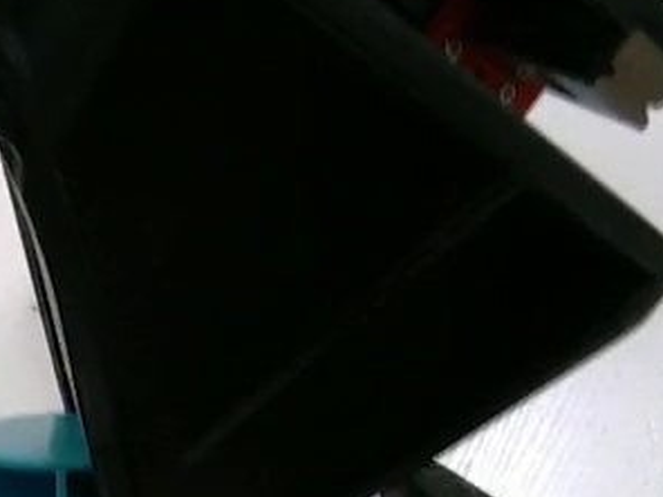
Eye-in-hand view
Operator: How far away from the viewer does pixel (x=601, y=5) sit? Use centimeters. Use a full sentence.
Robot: Pixel (x=601, y=5) is at a depth of 9.0 centimeters.
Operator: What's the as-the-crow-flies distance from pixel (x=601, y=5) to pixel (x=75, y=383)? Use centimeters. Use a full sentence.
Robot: Taking depth into account, pixel (x=601, y=5) and pixel (x=75, y=383) are 6.3 centimeters apart.
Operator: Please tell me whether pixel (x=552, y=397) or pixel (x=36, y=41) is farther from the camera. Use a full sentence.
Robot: Of pixel (x=552, y=397) and pixel (x=36, y=41), the one with the larger depth is pixel (x=552, y=397).
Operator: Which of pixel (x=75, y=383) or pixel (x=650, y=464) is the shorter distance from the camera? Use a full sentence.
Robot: From the camera's viewpoint, the closer of pixel (x=75, y=383) and pixel (x=650, y=464) is pixel (x=75, y=383).
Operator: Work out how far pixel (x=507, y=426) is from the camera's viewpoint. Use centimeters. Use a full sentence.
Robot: The estimated depth of pixel (x=507, y=426) from the camera is 35.1 centimeters.
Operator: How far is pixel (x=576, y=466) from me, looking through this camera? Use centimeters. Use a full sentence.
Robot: The z-distance from the camera to pixel (x=576, y=466) is 33.6 centimeters.
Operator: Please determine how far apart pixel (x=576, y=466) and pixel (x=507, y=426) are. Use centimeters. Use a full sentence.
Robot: The real-world distance between pixel (x=576, y=466) and pixel (x=507, y=426) is approximately 3.0 centimeters.
